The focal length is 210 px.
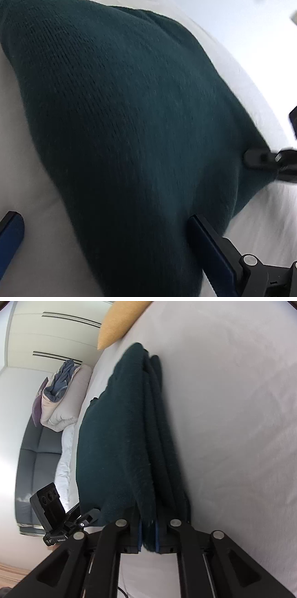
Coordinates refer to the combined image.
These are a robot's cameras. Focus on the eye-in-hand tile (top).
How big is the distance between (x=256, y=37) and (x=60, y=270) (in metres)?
1.529

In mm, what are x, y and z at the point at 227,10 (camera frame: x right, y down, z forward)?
(621, -963, 1168)

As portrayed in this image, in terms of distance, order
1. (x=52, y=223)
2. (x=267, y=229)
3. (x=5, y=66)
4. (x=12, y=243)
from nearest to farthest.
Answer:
(x=12, y=243) < (x=52, y=223) < (x=5, y=66) < (x=267, y=229)

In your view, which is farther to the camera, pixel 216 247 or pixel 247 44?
pixel 247 44

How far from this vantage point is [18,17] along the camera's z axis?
3.94 inches

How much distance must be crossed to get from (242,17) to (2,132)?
5.090 feet

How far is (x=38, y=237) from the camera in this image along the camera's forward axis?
0.102 m

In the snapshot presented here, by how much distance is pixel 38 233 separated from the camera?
4.08 inches

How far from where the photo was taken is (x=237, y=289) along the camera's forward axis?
0.191 feet

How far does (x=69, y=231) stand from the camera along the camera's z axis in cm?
11.6

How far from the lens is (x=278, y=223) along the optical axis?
0.972 ft

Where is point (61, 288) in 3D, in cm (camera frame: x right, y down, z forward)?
(-4.6, 8.2, 9.3)

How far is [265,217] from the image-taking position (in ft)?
0.888

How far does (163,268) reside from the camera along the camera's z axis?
8.8 centimetres

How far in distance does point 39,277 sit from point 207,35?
0.620 m

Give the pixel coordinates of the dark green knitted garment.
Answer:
[128, 128]

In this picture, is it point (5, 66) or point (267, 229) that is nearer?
point (5, 66)

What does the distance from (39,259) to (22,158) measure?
0.227ft
